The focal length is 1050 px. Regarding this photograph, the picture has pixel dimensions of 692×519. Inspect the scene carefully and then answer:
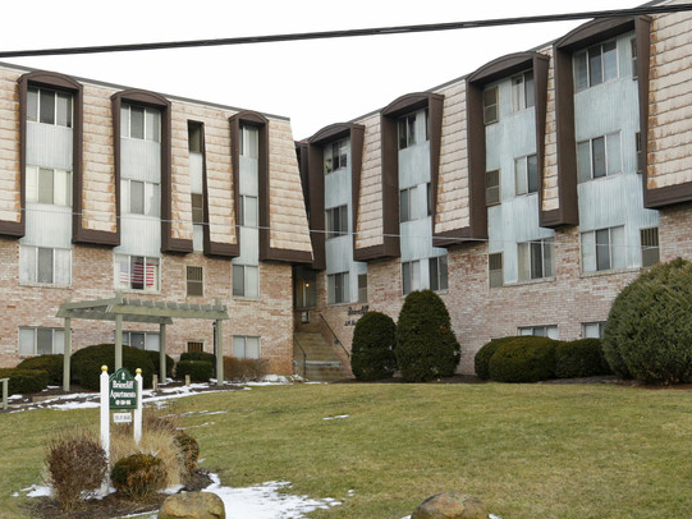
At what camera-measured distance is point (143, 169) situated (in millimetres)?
40736

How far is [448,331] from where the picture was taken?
35942 millimetres

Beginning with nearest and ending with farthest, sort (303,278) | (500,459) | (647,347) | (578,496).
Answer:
1. (578,496)
2. (500,459)
3. (647,347)
4. (303,278)

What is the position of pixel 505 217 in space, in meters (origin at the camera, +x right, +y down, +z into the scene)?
(5.52, -1.43, 35.91)

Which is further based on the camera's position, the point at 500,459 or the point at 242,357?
the point at 242,357

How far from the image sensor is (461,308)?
37768 mm

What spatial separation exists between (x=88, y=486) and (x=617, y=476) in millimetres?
6442

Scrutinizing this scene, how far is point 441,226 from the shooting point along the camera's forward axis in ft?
124

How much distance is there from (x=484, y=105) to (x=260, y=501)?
1033 inches

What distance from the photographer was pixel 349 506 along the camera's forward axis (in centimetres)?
1218

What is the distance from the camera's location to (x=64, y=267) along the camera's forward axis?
38494 mm

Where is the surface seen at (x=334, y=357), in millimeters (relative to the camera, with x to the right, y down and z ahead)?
(-449, 4073, 44444)

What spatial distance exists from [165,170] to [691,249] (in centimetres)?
2056

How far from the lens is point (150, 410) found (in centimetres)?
1701

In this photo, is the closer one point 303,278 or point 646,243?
point 646,243

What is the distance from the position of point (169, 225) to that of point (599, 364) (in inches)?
724

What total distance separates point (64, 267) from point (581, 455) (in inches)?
1098

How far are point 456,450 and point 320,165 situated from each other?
108ft

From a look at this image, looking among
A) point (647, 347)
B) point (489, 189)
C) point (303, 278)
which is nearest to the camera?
point (647, 347)

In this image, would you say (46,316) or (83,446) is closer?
(83,446)

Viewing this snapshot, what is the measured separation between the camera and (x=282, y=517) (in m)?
11.9

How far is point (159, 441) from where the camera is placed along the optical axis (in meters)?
14.1

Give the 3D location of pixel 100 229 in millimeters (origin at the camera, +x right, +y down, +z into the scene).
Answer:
(-8851, -1119, 38702)
